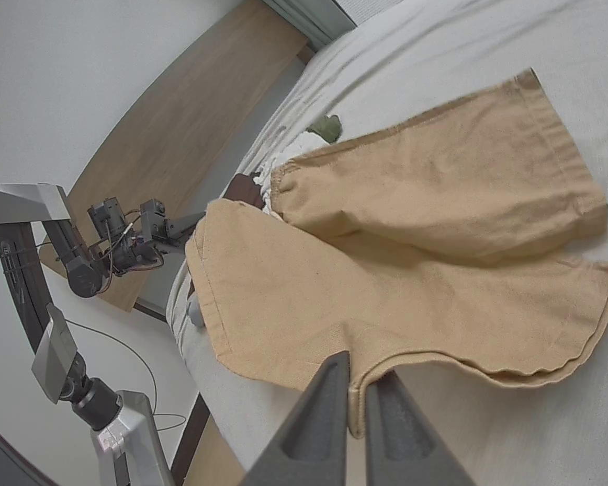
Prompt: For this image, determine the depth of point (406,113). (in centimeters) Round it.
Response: 40 cm

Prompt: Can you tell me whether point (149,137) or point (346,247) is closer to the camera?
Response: point (346,247)

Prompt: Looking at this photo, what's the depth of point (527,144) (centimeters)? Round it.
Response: 20 cm

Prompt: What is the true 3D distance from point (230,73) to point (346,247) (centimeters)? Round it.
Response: 111 cm

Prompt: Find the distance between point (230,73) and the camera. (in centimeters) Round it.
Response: 106 cm

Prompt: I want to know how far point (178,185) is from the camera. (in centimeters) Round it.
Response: 100 cm

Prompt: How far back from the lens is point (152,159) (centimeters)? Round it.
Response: 95 cm

